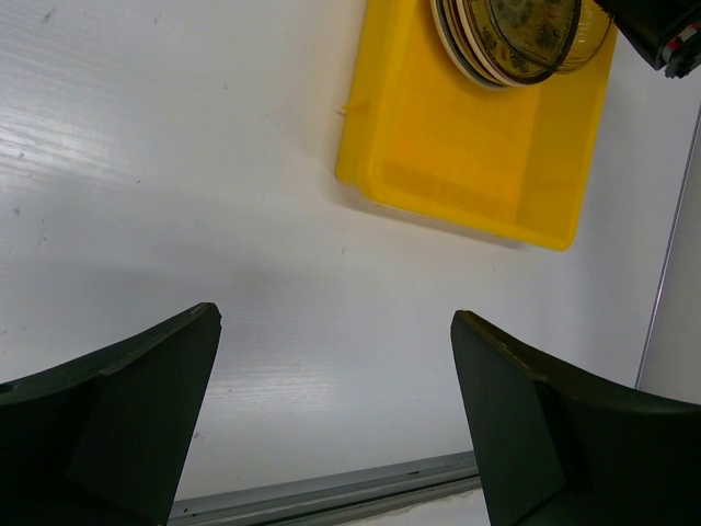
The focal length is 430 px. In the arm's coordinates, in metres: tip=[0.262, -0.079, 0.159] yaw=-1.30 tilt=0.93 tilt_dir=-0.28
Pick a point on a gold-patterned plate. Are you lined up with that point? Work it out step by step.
Gold-patterned plate: at (516, 34)
Going straight down, the gripper lands at: (204, 266)
Error right in the picture ≈ 0.241 m
Error up in the picture ≈ 0.179 m
Picture right, in the arm's axes = (cos(yaw), sin(yaw)) = (cos(-1.30), sin(-1.30)) = (0.267, -0.964)
Picture up, in the arm's axes = (-sin(yaw), cos(yaw)) = (0.964, 0.267)
Move = error right · picture right + error up · picture up = 0.241 · (0.267, -0.964) + 0.179 · (0.964, 0.267) = (0.237, -0.185) m
New position = tip + move = (0.262, -0.079) + (0.237, -0.185) = (0.499, -0.264) m
Distance to move = √(0.237² + (-0.185)²) = 0.301 m
Lined up (within 0.02 m)? 0.301 ≥ 0.02, so no
